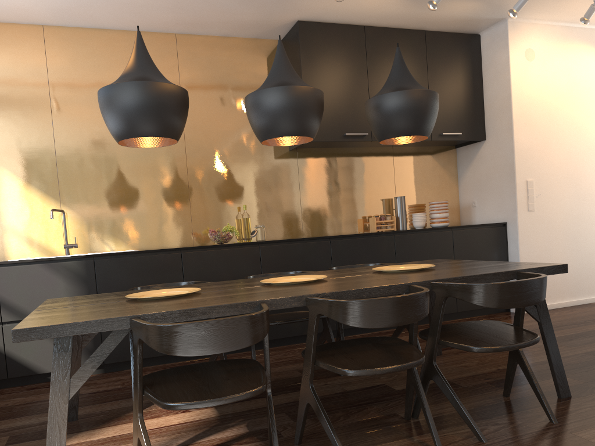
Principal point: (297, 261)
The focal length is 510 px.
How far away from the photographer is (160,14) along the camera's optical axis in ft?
13.7

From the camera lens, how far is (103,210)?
14.5 ft

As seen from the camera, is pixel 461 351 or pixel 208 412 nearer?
pixel 208 412

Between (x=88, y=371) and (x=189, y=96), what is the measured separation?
3.35 m

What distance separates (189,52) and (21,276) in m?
2.44

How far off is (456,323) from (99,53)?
3698 millimetres

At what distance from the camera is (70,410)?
9.16ft

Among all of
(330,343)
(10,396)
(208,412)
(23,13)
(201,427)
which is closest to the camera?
(330,343)

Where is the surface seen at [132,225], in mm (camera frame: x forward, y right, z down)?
(4500, -1448, -321)

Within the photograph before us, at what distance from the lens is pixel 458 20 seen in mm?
4755

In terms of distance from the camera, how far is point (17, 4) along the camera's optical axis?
383 centimetres

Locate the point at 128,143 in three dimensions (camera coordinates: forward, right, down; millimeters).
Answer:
(2513, -828, -580)

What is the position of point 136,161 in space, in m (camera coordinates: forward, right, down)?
(4.50, -1.41, -0.88)

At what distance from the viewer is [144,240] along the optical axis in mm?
4539

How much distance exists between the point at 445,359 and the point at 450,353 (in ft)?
0.54

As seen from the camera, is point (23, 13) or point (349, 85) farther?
point (349, 85)

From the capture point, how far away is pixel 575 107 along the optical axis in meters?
5.12

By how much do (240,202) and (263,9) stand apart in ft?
5.43

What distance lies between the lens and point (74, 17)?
4117 millimetres

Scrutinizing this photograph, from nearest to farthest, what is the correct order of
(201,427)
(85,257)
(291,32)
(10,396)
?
(201,427)
(10,396)
(85,257)
(291,32)

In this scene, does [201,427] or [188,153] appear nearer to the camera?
[201,427]

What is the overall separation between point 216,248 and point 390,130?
1830 mm

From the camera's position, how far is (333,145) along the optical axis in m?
5.00
